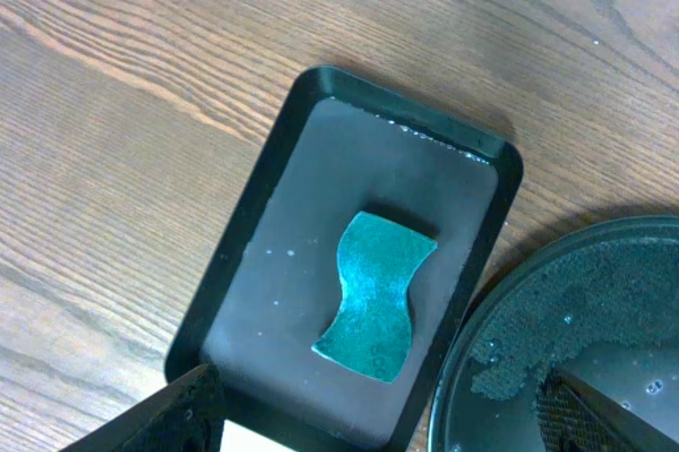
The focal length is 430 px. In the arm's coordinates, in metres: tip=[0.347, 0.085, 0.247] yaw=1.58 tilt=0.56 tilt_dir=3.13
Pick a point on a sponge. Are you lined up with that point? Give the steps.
Sponge: at (383, 249)
Where the gripper would land: (376, 314)
Gap right in the image ≈ 0.004 m
Gap up in the image ≈ 0.048 m
Image right, in the arm's axes = (cos(yaw), sin(yaw)) = (cos(1.58), sin(1.58)) = (-0.009, 1.000)
Image up, in the arm's axes = (-sin(yaw), cos(yaw)) = (-1.000, -0.009)
Move = gap right × image right + gap up × image up = 0.004 × (-0.009, 1.000) + 0.048 × (-1.000, -0.009) = (-0.048, 0.004) m
New position = tip + move = (0.347, 0.085) + (-0.048, 0.004) = (0.299, 0.089) m
Distance to move = √((-0.048)² + 0.004²) = 0.048 m
Lined up (within 0.02 m)? 0.048 ≥ 0.02, so no
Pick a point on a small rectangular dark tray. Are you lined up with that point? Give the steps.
Small rectangular dark tray: at (365, 152)
Where the gripper would land: (376, 314)
Gap right in the image ≈ -0.011 m
Gap up in the image ≈ 0.133 m
Image right, in the arm's axes = (cos(yaw), sin(yaw)) = (cos(1.58), sin(1.58)) = (-0.009, 1.000)
Image up, in the arm's axes = (-sin(yaw), cos(yaw)) = (-1.000, -0.009)
Move = gap right × image right + gap up × image up = -0.011 × (-0.009, 1.000) + 0.133 × (-1.000, -0.009) = (-0.133, -0.012) m
New position = tip + move = (0.347, 0.085) + (-0.133, -0.012) = (0.214, 0.073) m
Distance to move = √((-0.133)² + (-0.012)²) = 0.134 m
Lined up (within 0.02 m)? 0.134 ≥ 0.02, so no
